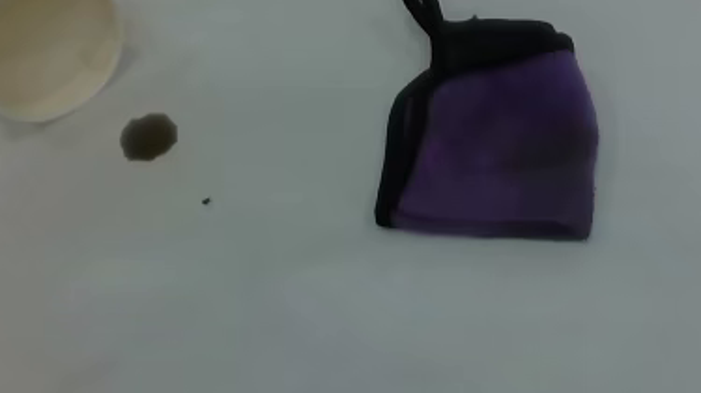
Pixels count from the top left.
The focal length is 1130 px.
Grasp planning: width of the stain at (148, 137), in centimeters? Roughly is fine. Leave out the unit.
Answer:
3
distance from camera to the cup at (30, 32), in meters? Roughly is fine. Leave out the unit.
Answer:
0.64
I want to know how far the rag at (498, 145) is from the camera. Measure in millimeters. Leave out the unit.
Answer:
569
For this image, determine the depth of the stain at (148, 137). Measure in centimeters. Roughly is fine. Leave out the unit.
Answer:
62
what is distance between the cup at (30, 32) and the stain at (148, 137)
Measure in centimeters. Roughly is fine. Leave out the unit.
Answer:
9
